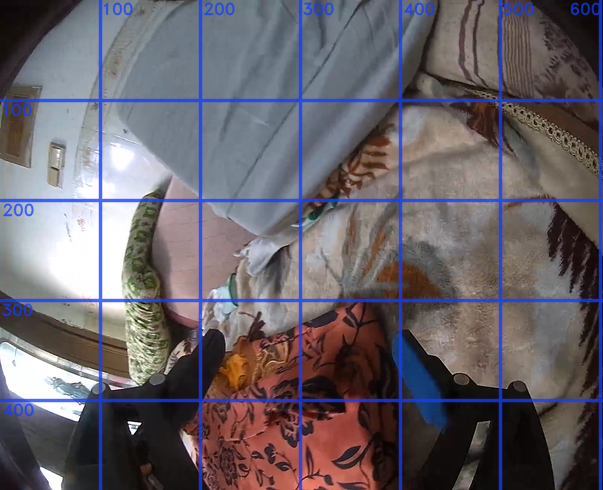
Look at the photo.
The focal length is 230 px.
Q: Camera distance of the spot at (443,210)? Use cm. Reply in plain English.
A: About 14.9 centimetres from the camera.
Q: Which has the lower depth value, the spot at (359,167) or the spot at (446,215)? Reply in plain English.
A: Should be the spot at (446,215).
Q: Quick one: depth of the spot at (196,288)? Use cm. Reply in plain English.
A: Roughly 49.3 centimetres from the viewpoint.
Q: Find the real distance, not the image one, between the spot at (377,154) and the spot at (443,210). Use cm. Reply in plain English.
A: Around 9.5 centimetres, point to point.
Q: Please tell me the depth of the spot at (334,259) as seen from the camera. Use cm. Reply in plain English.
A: The spot at (334,259) sits about 24.4 centimetres away.
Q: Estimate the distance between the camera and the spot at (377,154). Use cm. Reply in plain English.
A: I'd say 20.6 centimetres.
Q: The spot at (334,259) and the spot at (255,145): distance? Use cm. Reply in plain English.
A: approx 14.0 centimetres
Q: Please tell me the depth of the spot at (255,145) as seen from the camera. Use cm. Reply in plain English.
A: It's roughly 19.0 centimetres from the lens.
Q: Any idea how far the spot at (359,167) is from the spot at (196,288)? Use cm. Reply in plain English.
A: approx 43.9 centimetres
